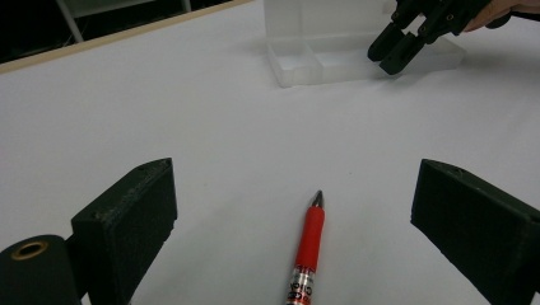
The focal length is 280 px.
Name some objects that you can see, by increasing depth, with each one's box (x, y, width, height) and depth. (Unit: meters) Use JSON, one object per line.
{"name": "red pen", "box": [287, 191, 38, 114], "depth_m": 0.141}
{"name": "clear plastic box", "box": [265, 0, 200, 86], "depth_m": 0.347}

